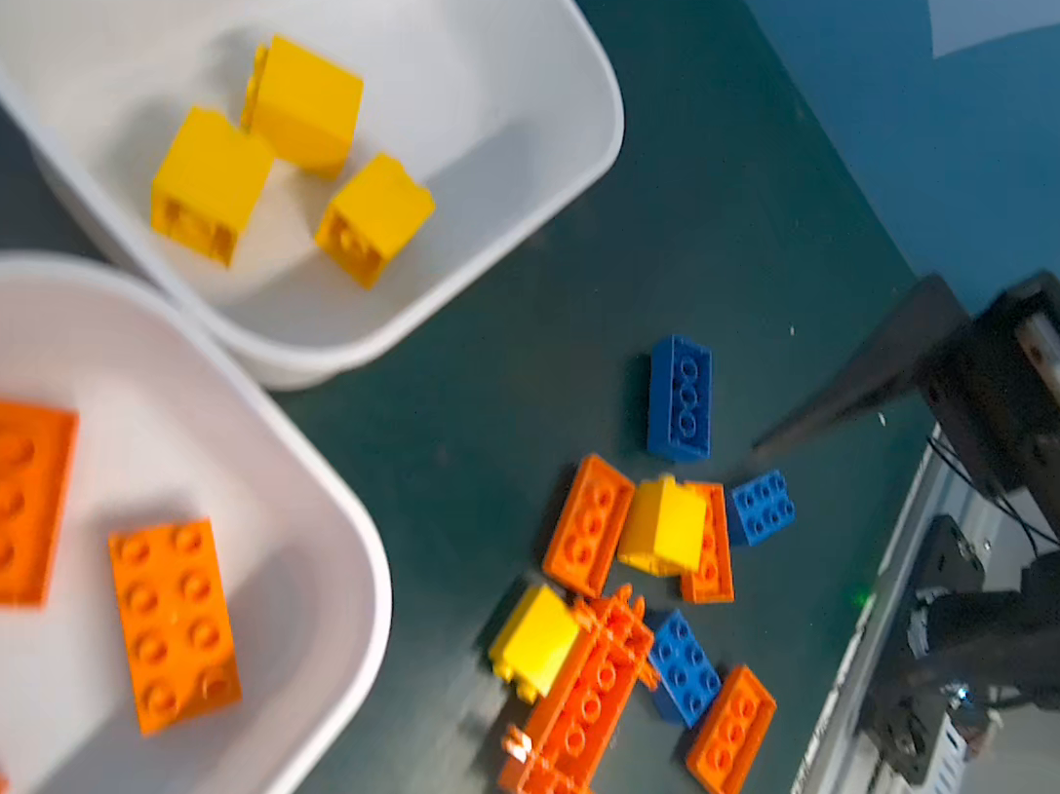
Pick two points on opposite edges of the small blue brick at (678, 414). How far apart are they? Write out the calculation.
Actual size ≈ 7.2 cm
Opposite edges: (678, 462), (680, 337)
Size in pixels = √((680 − 678)² + (462 − 337)²) = 125 px
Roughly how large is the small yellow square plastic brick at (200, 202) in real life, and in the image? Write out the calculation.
Actual size ≈ 4.7 cm
Opposite edges: (181, 243), (236, 128)
Size in pixels = √((236 − 181)² + (243 − 128)²) = 127 px
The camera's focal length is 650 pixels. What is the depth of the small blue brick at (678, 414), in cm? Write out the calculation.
Distance = focal length × actual size / size in pixels = 650 × 7.2 / 125 = 37.4 cm
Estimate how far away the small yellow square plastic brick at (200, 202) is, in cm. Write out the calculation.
Distance = focal length × actual size / size in pixels = 650 × 4.7 / 127 = 24.1 cm
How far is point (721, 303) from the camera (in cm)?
44.6
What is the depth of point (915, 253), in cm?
62.4
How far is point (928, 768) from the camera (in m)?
0.468
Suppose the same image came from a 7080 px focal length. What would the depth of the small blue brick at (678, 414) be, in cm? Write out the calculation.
Distance = focal length × actual size / size in pixels = 7080 × 7.2 / 125 = 407.8 cm
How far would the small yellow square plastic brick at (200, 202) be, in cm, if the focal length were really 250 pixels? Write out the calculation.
Distance = focal length × actual size / size in pixels = 250 × 4.7 / 127 = 9.3 cm
